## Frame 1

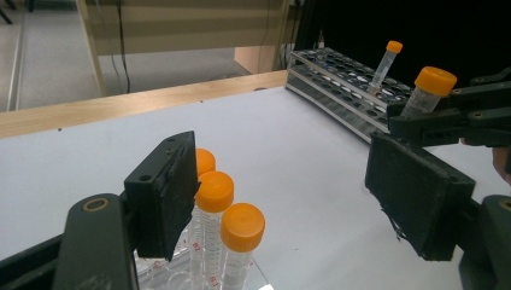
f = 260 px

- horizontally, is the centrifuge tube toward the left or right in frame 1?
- right
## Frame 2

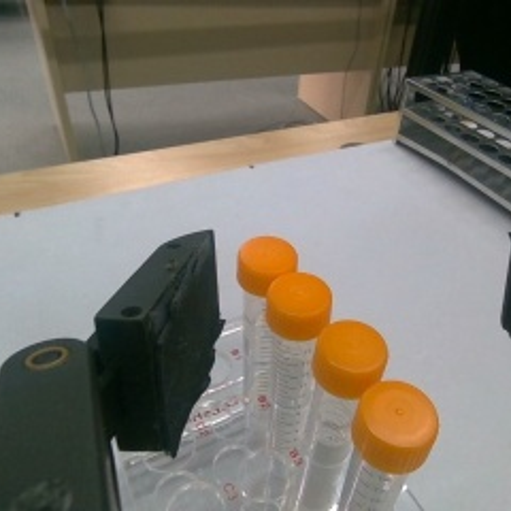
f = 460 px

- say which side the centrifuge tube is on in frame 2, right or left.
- right
